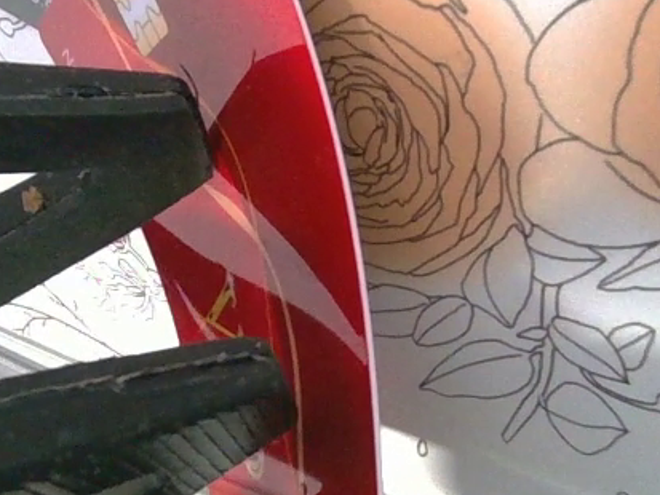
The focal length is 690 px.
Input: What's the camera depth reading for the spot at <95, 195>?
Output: 3.5 in
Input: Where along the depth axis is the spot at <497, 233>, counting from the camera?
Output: 3.0 in
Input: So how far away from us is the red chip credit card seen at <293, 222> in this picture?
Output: 3.2 in
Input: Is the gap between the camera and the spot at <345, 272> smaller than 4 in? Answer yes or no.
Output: yes
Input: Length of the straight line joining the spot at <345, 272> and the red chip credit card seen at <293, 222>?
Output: 0.4 in
